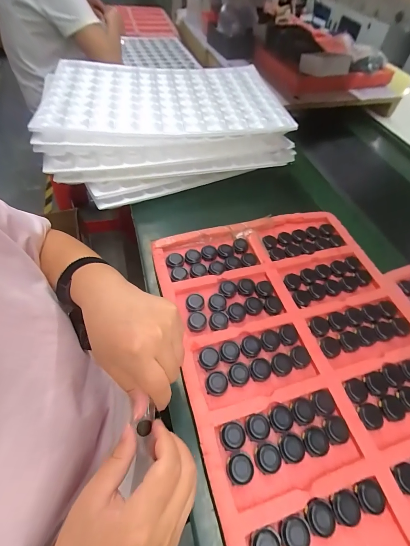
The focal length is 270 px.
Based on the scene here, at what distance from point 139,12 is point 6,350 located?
5.740ft

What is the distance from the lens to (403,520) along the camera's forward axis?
11.22 inches

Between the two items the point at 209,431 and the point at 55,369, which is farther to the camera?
the point at 209,431

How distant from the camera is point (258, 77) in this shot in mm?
716

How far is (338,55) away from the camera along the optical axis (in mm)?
783

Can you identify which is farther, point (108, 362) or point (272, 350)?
point (272, 350)

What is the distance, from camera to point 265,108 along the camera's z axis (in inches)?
24.19

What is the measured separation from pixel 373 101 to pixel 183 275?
2.891ft

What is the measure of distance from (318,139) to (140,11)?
1207 mm

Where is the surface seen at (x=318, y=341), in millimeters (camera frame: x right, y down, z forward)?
(168, 102, 399)

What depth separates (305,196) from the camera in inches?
28.07

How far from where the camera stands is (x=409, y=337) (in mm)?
408

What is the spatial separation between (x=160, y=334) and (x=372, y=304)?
375 millimetres

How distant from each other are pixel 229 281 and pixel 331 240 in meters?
0.231

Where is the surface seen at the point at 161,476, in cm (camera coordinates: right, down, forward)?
(-3.2, 14.9, 19.6)

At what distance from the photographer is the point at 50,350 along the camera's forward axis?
253 millimetres

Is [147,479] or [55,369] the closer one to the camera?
[147,479]

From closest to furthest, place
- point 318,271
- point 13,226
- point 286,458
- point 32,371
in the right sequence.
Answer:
1. point 32,371
2. point 13,226
3. point 286,458
4. point 318,271

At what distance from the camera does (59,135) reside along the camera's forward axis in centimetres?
48.5

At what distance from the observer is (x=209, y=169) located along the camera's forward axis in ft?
1.882

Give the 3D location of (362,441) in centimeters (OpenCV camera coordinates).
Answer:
(19.1, 20.5, 32.5)

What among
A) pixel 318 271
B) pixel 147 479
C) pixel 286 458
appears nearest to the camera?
pixel 147 479

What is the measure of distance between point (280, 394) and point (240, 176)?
49.4cm
